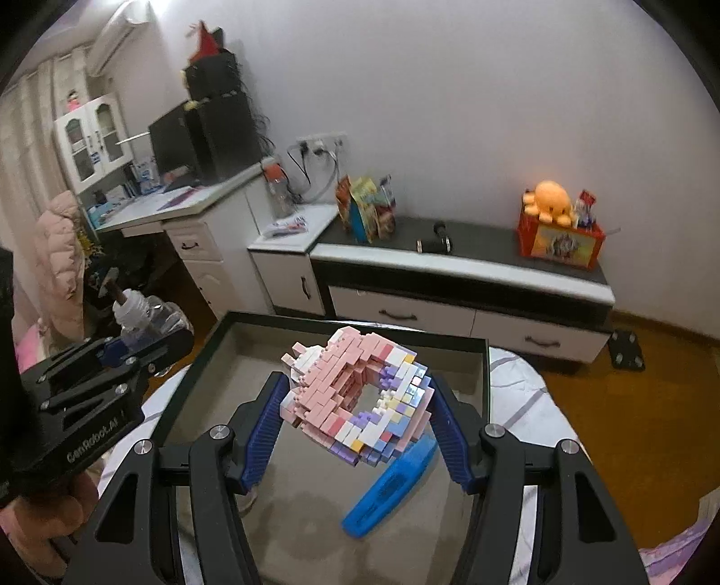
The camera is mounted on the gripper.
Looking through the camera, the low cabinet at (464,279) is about 85.9 centimeters away.
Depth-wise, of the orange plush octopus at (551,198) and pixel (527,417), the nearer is pixel (527,417).
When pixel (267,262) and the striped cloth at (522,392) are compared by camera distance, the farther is pixel (267,262).
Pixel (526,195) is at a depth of 79.5 centimeters.
